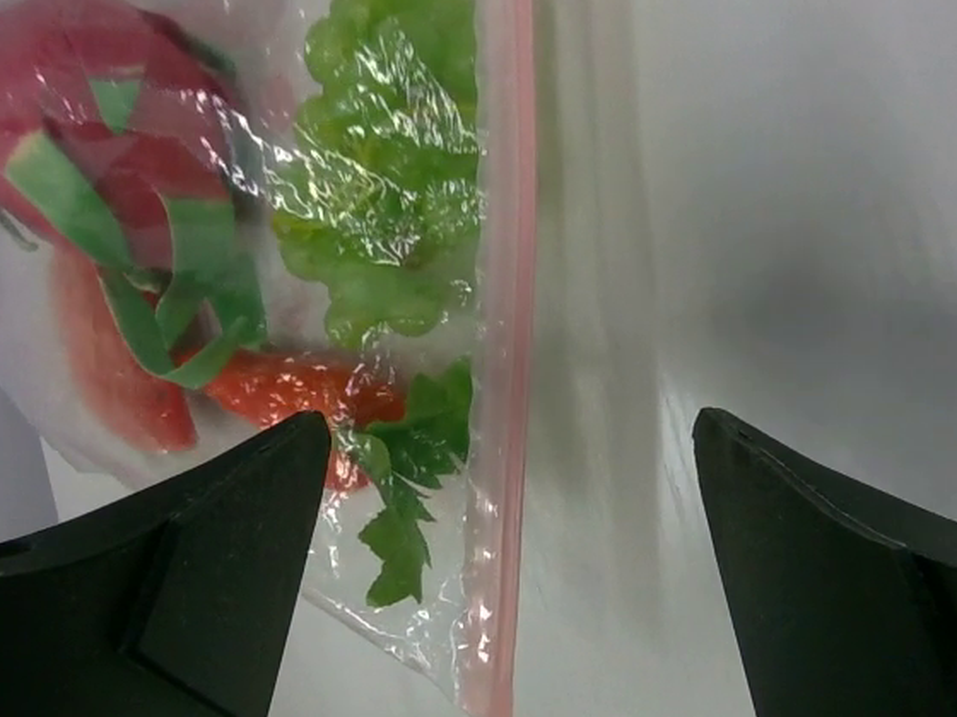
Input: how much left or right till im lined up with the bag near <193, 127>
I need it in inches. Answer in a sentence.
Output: The lateral shift required before the jaws line up with the bag near <193, 127> is 4.7 in left.
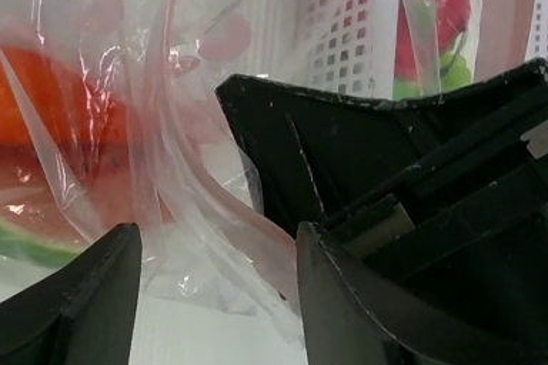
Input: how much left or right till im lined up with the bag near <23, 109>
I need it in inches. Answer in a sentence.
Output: The lateral shift required before the jaws line up with the bag near <23, 109> is 3.2 in left.
